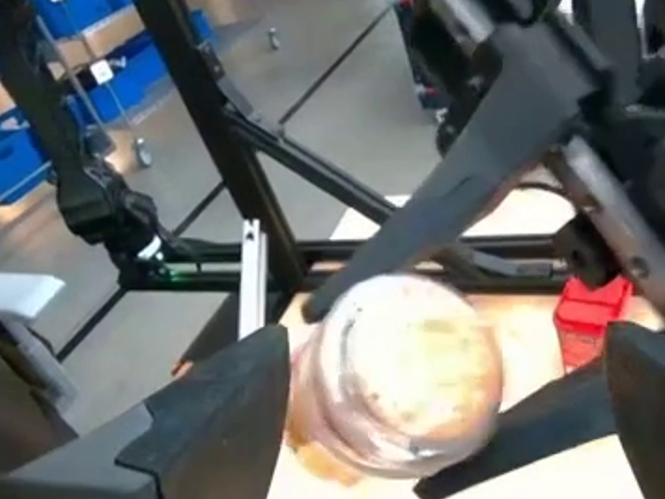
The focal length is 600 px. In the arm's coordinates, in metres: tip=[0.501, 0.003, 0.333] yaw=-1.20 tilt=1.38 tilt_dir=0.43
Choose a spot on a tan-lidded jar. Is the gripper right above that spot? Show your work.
Tan-lidded jar: at (396, 367)
Where the gripper would land: (443, 349)
Gap right in the image ~ -0.009 m
Gap up in the image ~ -0.003 m
Image right, in the arm's axes = (cos(yaw), sin(yaw)) = (cos(-1.20), sin(-1.20)) = (0.362, -0.932)
Image up, in the arm's axes = (-sin(yaw), cos(yaw)) = (0.932, 0.362)
Move = gap right * image right + gap up * image up = -0.009 * (0.362, -0.932) + (-0.003) * (0.932, 0.362) = (-0.006, 0.007) m
Goal = tip + move = (0.501, 0.003) + (-0.006, 0.007) = (0.495, 0.010) m
Length of the move = sqrt((-0.006)**2 + 0.007**2) = 0.009 m
Lined up (within 0.02 m)? 0.009 < 0.02, so yes
